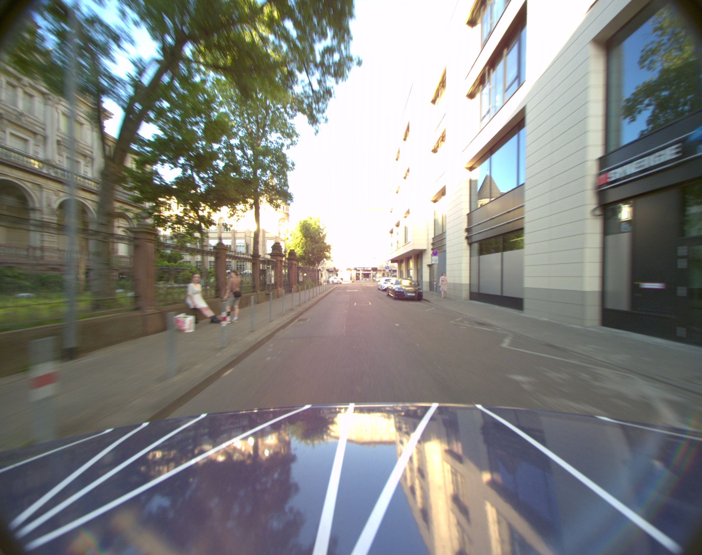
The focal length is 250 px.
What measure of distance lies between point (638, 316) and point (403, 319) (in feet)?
20.7

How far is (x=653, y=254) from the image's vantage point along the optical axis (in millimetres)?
5972

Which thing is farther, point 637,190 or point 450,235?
point 450,235

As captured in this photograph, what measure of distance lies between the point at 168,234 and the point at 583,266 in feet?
48.0

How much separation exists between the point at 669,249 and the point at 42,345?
40.6 ft

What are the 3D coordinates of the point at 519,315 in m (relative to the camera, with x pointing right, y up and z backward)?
(6.92, -1.47, -10.19)

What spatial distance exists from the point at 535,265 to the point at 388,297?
10469 mm

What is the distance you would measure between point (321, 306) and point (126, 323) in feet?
30.6

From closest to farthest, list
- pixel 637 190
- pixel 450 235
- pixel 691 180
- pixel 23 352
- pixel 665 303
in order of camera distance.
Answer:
pixel 23 352 < pixel 691 180 < pixel 665 303 < pixel 637 190 < pixel 450 235

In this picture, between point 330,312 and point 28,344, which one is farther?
point 330,312

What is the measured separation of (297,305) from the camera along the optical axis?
1350cm

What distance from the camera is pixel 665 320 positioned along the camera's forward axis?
5.75 meters

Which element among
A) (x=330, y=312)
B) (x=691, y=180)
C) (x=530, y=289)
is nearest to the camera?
(x=691, y=180)

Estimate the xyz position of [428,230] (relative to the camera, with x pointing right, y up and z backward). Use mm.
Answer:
(6875, 4530, -22431)

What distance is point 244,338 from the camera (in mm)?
6498

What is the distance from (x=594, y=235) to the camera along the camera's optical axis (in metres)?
7.17

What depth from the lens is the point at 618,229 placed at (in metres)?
7.12

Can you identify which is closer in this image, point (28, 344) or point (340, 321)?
point (28, 344)

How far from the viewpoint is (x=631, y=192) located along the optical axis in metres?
6.30

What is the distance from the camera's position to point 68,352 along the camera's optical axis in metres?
3.95

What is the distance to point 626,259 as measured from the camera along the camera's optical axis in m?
6.68

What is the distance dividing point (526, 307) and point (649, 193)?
491 centimetres

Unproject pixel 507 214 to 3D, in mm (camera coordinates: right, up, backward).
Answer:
(7156, 3024, -11331)
